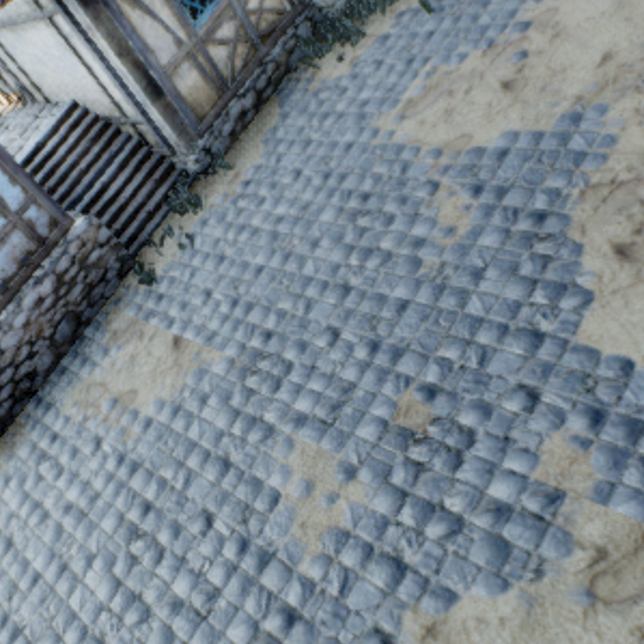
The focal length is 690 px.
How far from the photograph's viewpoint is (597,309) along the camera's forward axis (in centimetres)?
599

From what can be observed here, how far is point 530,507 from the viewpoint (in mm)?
5222

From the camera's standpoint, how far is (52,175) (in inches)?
385

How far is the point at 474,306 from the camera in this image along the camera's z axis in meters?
6.50

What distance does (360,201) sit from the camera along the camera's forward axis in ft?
26.5

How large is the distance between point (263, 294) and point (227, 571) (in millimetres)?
3169

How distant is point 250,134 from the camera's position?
10038mm

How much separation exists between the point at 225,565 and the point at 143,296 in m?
4.12

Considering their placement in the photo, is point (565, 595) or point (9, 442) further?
point (9, 442)

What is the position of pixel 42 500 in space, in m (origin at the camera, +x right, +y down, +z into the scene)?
(-3.20, 2.03, 7.33)

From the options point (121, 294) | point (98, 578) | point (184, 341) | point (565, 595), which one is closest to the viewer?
point (565, 595)

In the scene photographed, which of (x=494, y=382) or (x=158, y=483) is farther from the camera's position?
(x=158, y=483)

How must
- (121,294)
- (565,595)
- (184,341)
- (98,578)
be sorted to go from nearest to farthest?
(565,595), (98,578), (184,341), (121,294)

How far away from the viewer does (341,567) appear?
5487 millimetres

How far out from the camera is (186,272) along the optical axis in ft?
28.6

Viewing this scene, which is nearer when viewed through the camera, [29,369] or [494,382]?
[494,382]

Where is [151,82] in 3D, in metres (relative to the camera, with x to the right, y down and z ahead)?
(-2.32, -3.19, 9.02)

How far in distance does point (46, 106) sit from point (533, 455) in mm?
9150

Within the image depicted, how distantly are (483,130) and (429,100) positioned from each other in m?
1.05

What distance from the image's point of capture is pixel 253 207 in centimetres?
892

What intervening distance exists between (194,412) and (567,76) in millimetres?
5229

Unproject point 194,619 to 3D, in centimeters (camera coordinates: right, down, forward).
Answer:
(-111, 253, 570)

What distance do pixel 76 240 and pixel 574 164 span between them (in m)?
5.73
